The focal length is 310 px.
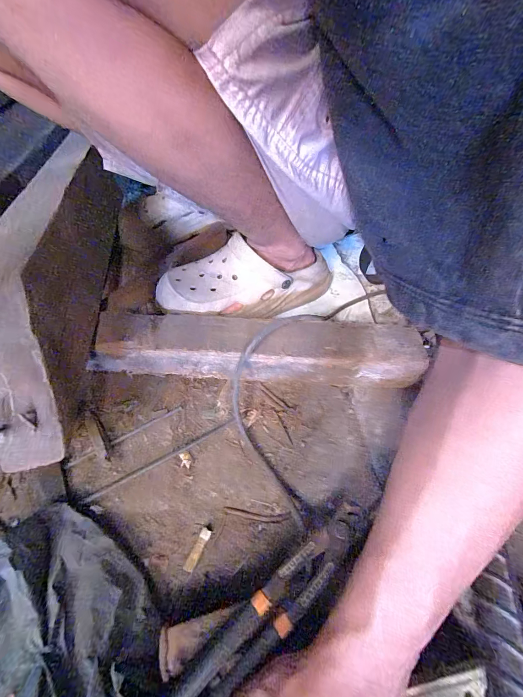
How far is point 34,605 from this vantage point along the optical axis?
25.1cm

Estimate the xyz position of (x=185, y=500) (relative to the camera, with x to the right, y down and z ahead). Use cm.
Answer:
(-8.0, 16.0, 33.1)

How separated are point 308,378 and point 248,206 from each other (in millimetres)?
217

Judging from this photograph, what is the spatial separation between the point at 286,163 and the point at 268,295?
0.736 feet

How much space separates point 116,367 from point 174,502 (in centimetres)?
19.8

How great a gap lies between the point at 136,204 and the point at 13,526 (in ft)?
1.747

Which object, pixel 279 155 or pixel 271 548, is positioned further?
pixel 271 548

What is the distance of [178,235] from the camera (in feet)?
2.094

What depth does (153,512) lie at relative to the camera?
0.321 metres

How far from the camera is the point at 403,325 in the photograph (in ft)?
1.607

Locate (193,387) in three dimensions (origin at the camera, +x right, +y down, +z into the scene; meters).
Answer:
(-0.092, 0.053, 0.425)

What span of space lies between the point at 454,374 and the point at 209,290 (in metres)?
0.351

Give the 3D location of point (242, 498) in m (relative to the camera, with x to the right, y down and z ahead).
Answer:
(-0.020, 0.156, 0.327)

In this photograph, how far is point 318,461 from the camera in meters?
0.349

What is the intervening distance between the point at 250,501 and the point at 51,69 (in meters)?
0.361

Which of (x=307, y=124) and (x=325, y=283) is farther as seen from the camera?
(x=325, y=283)

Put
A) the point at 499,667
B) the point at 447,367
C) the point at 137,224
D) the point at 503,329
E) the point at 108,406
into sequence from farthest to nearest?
the point at 137,224
the point at 108,406
the point at 499,667
the point at 447,367
the point at 503,329

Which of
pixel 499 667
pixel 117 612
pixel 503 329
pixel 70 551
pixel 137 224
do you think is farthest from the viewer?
pixel 137 224

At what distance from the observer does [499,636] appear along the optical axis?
0.201m

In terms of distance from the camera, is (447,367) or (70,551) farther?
(70,551)

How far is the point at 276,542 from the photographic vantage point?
30.0cm

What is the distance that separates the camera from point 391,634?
17.4 cm

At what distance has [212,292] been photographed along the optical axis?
450 millimetres
